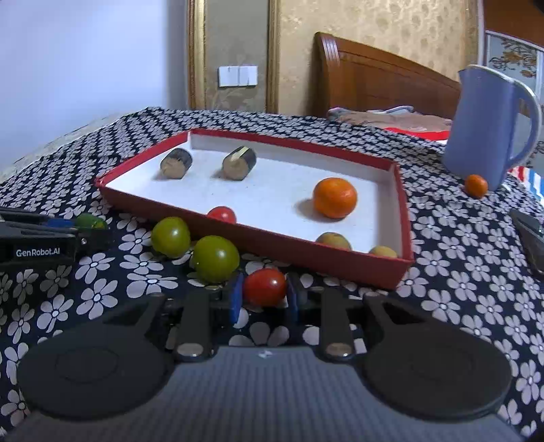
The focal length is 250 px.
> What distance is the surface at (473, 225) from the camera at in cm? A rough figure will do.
24 centimeters.
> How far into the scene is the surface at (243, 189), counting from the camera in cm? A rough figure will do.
30 centimeters.
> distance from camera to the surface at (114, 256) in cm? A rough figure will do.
19 centimeters.
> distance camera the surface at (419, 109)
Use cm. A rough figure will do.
146 centimeters.
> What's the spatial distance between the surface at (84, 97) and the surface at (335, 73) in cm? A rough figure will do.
119 centimeters.
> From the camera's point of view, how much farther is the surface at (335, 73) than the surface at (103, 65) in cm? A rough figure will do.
33 centimeters.
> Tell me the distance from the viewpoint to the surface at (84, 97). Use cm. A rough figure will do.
79 centimeters.
